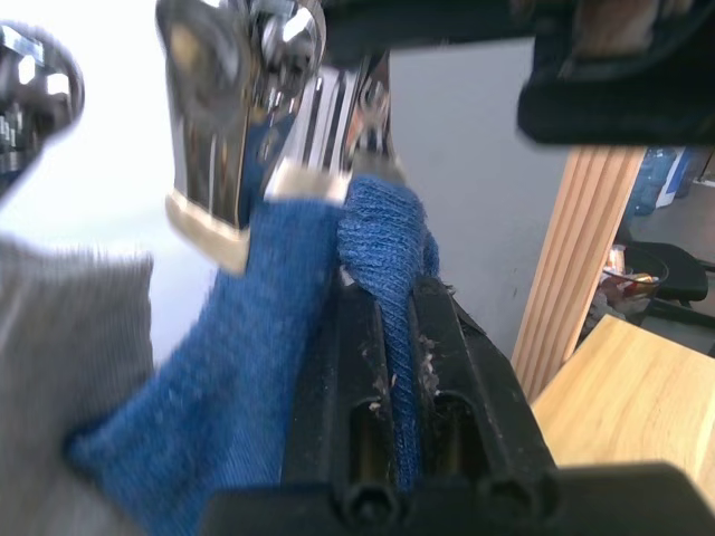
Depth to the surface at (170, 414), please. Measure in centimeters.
8.5
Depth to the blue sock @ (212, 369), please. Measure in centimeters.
8.4
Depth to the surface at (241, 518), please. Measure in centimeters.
4.8
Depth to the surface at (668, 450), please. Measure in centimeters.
29.1
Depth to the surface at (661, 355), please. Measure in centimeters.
37.5
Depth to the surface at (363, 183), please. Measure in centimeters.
8.8
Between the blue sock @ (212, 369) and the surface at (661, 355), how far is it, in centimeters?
41.6
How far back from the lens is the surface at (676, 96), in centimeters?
7.3
